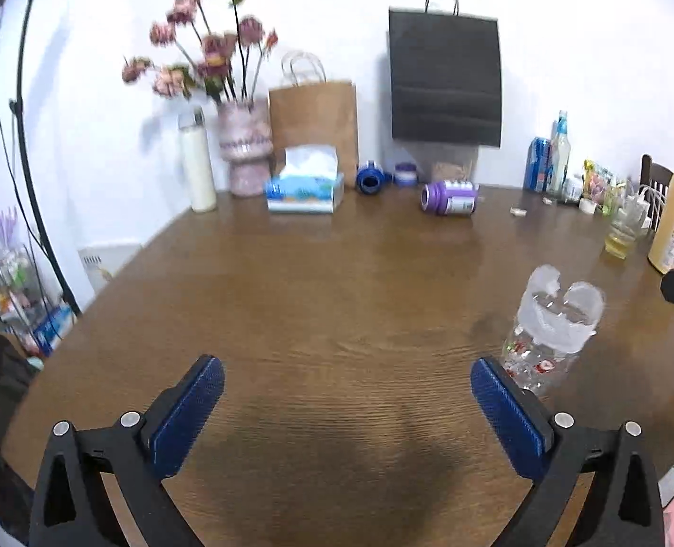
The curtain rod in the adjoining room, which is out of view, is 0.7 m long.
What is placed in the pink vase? Flowers
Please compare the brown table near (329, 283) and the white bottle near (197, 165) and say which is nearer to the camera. The brown table is closest.
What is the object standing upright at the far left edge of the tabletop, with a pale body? A white bottle
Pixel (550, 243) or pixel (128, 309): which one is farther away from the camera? Pixel (550, 243) is more distant.
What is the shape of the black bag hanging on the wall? The black bag is rectangular.
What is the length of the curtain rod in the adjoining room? 0.7 m
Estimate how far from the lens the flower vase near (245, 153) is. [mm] Roughly 641 millimeters.
